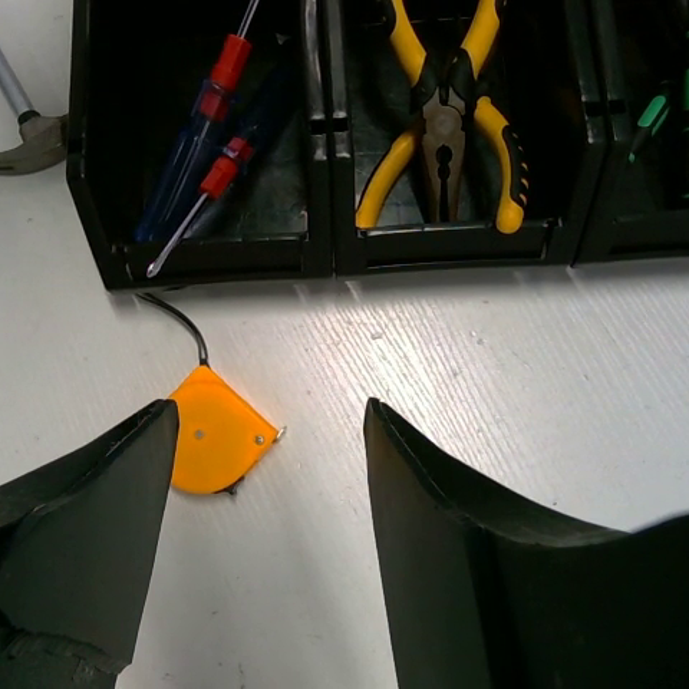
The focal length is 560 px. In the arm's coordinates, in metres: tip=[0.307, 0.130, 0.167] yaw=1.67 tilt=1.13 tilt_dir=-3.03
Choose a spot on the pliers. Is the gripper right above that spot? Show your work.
Pliers: at (447, 104)
Spot straight below the gripper: (294, 454)
Gap right in the picture ~ 0.080 m
Gap up in the picture ~ 0.172 m
Picture right, in the arm's axes = (cos(yaw), sin(yaw)) = (cos(1.67), sin(1.67)) = (-0.099, 0.995)
Picture up, in the arm's axes = (-sin(yaw), cos(yaw)) = (-0.995, -0.099)
Move = gap right * picture right + gap up * picture up = 0.080 * (-0.099, 0.995) + 0.172 * (-0.995, -0.099) = (-0.179, 0.063) m
Goal = tip + move = (0.307, 0.130) + (-0.179, 0.063) = (0.128, 0.193) m
Distance to move = sqrt((-0.179)**2 + 0.063**2) = 0.190 m
Lined up (within 0.02 m)? 0.190 >= 0.02, so no
